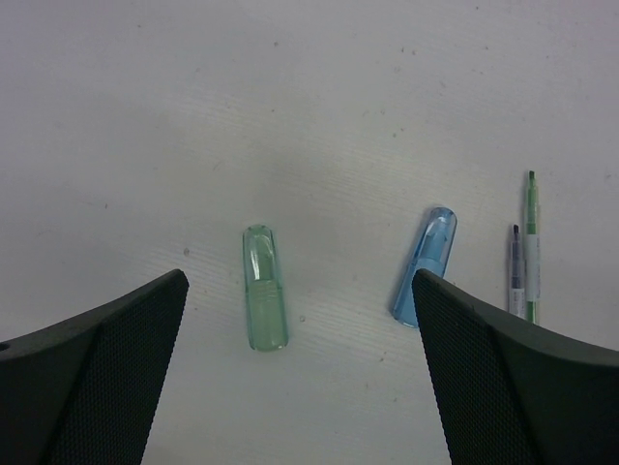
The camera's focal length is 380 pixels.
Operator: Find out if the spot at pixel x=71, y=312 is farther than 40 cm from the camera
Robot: No.
